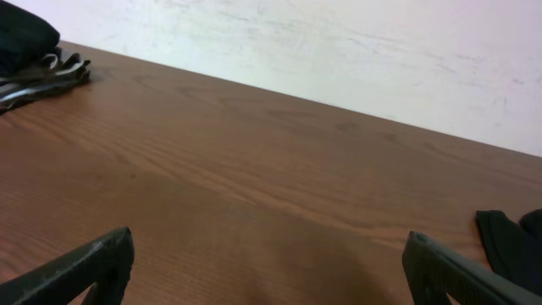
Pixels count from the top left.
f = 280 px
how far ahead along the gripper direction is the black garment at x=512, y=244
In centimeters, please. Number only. 18.3
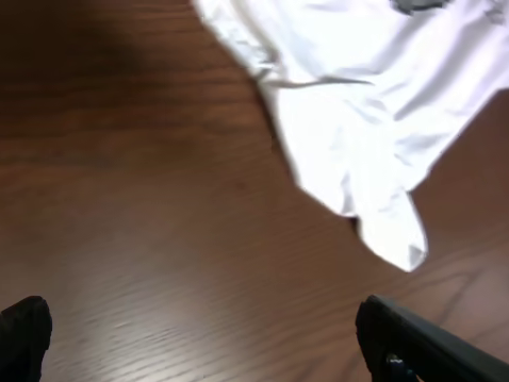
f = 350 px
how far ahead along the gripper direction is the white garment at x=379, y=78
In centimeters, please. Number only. 23.1
